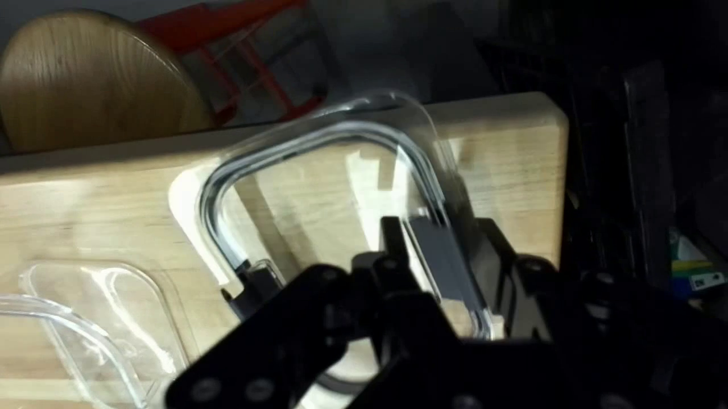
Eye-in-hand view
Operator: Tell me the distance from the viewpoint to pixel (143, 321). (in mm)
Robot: approx. 292 mm
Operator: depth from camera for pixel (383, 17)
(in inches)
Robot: approx. 40.6 in
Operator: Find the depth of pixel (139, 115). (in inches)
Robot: approx. 22.8 in
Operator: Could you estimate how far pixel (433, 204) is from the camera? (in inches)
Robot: approx. 7.3 in
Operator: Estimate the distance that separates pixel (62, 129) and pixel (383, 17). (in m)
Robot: approx. 0.733 m
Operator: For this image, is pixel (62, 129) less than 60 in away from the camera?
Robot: yes
